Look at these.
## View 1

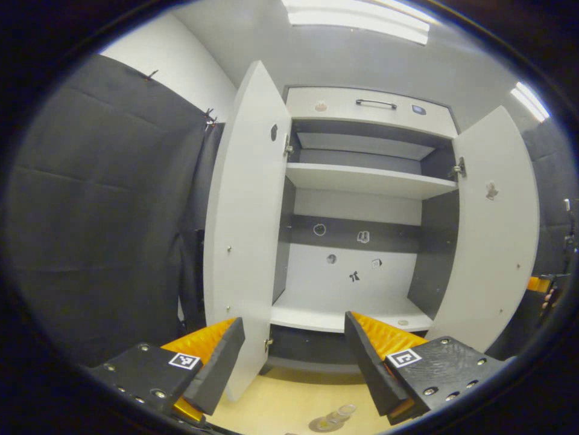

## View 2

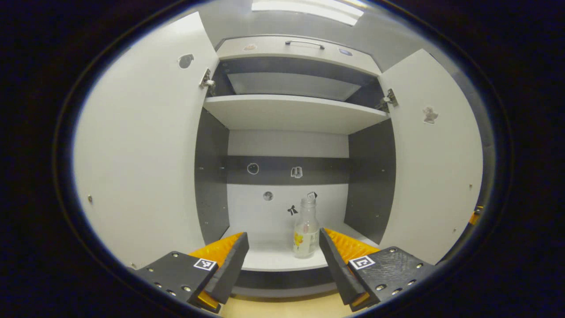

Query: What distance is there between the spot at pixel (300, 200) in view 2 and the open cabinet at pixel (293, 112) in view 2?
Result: 37.7 centimetres
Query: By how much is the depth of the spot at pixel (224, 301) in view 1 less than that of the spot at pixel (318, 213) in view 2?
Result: 31.3 centimetres
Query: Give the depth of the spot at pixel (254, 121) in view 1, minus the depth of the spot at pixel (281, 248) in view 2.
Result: -11.0 centimetres
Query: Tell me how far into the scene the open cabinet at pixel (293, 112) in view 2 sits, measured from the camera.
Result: 35.9 centimetres
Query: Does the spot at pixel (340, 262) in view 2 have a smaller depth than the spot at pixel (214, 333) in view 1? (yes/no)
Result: yes
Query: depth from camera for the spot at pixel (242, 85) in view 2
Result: 42.7 centimetres
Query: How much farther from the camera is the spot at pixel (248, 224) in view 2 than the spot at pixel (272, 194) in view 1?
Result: 10.5 centimetres
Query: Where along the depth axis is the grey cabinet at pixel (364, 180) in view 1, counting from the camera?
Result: 52.3 centimetres
